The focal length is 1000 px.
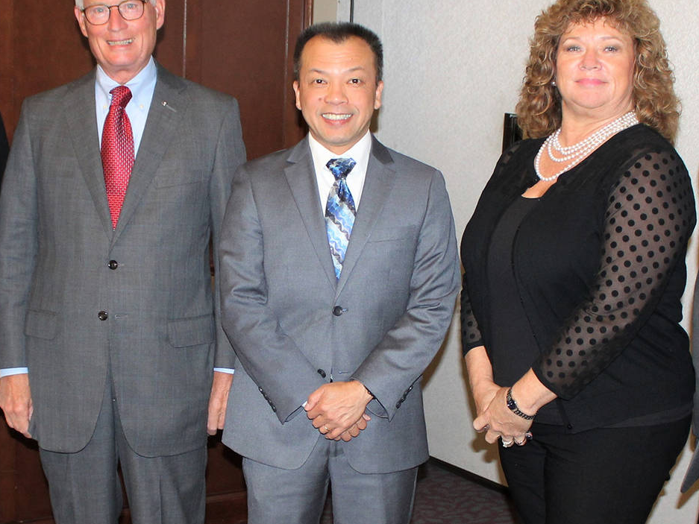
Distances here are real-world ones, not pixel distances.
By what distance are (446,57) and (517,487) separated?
2.61 m

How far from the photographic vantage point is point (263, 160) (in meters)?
2.54

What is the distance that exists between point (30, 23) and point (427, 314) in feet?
6.62

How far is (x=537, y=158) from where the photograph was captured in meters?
2.49

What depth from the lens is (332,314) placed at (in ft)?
7.93

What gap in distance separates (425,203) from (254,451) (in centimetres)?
74

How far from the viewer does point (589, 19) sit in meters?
2.32

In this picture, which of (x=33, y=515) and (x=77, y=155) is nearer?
(x=77, y=155)

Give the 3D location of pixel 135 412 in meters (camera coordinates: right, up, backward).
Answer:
(-0.56, -0.39, -2.57)

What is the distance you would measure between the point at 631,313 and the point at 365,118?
781mm

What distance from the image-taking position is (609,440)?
2.23 meters

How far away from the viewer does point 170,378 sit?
2587 mm

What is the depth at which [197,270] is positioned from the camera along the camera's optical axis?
264cm

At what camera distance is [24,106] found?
8.69 ft

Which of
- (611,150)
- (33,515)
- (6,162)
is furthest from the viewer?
(33,515)

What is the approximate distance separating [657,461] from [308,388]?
78 cm

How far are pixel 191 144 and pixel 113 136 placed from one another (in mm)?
208

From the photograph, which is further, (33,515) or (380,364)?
(33,515)

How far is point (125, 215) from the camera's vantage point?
254 cm

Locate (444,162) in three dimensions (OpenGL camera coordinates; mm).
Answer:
(429, 459, -4667)

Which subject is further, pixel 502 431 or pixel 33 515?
pixel 33 515

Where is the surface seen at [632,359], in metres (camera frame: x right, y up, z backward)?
(0.61, -0.21, -2.27)

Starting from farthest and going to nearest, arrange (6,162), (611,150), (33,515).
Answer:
(33,515) > (6,162) > (611,150)
